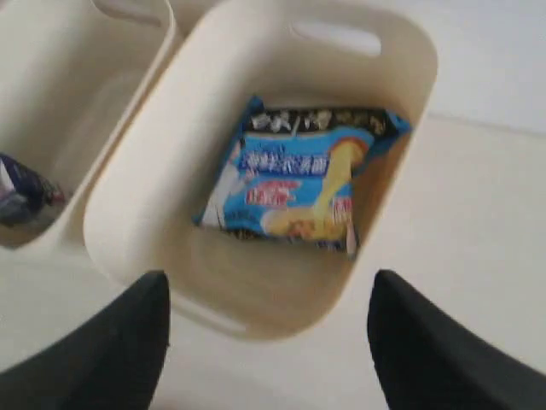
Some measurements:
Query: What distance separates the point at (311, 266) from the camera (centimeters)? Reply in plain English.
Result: Roughly 36.6 centimeters.
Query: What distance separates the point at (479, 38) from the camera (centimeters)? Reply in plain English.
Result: Roughly 28.7 centimeters.
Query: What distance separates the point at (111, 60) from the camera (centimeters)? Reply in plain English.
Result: Roughly 45.6 centimeters.
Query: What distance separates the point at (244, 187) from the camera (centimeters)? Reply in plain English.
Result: Roughly 34.2 centimeters.
